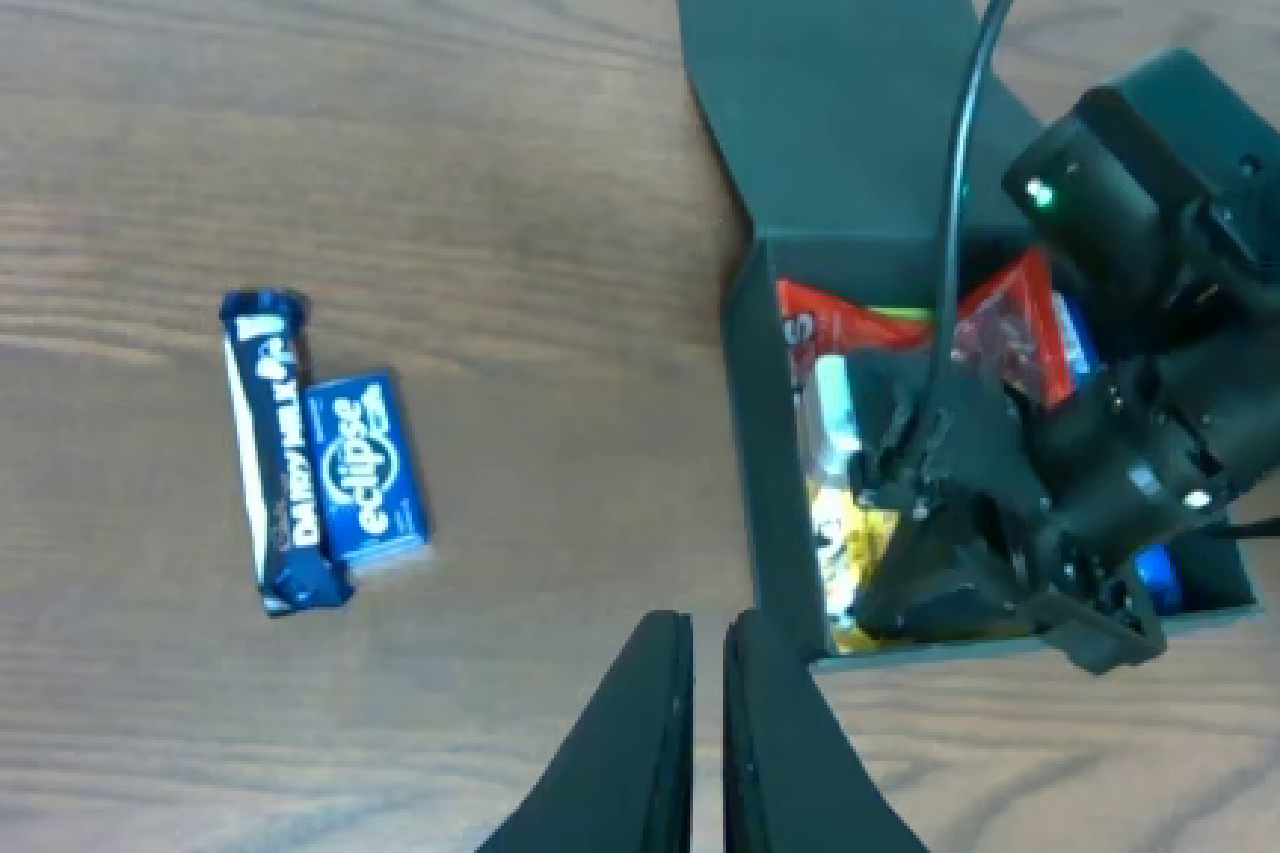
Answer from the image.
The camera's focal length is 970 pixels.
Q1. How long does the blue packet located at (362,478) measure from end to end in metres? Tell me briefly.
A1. Roughly 0.079 m.

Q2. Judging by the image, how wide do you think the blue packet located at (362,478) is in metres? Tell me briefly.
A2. About 0.038 m, judging by the image.

